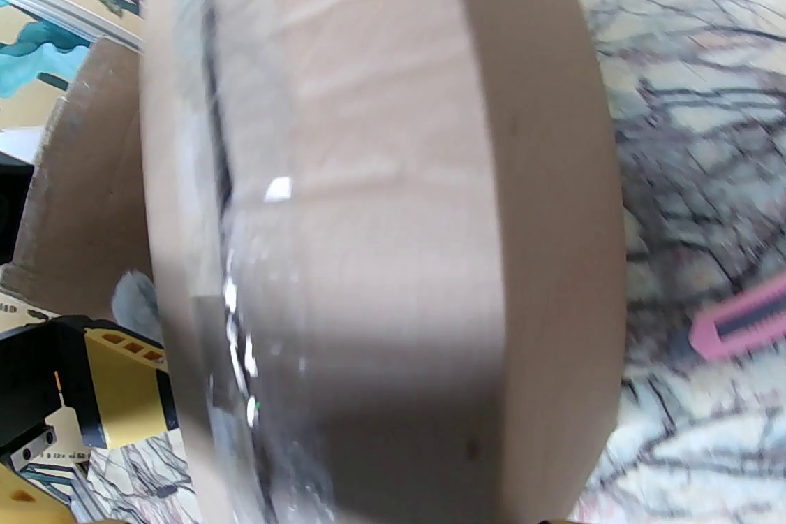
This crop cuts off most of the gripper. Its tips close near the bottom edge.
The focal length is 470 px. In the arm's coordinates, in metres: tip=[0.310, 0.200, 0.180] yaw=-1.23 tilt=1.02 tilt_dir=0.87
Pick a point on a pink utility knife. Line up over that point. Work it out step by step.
Pink utility knife: at (720, 339)
Spot straight below the gripper: (378, 512)
Offset right in the picture ≈ 0.102 m
Offset up in the picture ≈ 0.048 m
Picture right, in the arm's axes = (cos(yaw), sin(yaw)) = (cos(-1.23), sin(-1.23)) = (0.334, -0.942)
Picture up, in the arm's axes = (-sin(yaw), cos(yaw)) = (0.942, 0.334)
Move = offset right * picture right + offset up * picture up = 0.102 * (0.334, -0.942) + 0.048 * (0.942, 0.334) = (0.079, -0.080) m
New position = tip + move = (0.310, 0.200) + (0.079, -0.080) = (0.389, 0.120) m
Distance to move = sqrt(0.079^2 + (-0.080)^2) = 0.112 m
Lined up before moving (within 0.02 m)? 0.112 >= 0.02, so no
